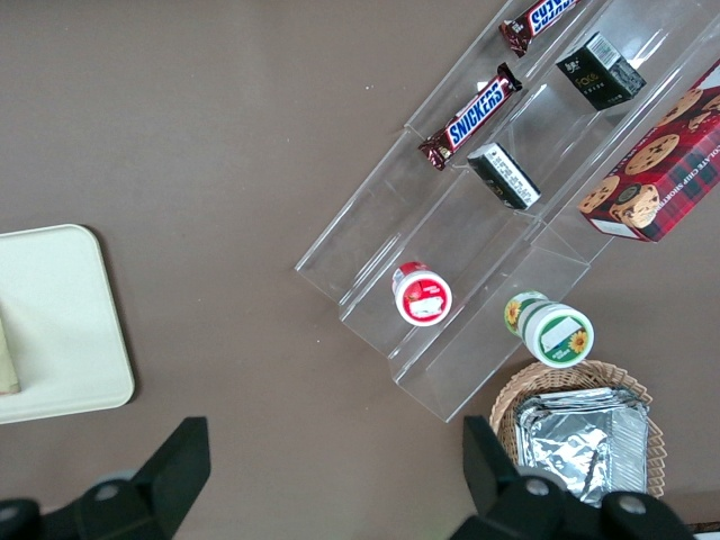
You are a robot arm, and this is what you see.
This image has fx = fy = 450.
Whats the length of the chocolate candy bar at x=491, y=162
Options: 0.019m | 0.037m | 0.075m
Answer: 0.075m
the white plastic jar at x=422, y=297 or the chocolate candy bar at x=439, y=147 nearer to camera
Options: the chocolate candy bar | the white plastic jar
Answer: the white plastic jar
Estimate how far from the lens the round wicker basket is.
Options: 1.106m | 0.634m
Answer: 0.634m
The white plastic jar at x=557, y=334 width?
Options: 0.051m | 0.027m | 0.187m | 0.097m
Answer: 0.051m
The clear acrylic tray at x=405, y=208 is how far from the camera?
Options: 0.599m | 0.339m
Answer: 0.599m
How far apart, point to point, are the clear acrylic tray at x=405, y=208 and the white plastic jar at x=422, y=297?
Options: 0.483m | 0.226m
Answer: 0.226m
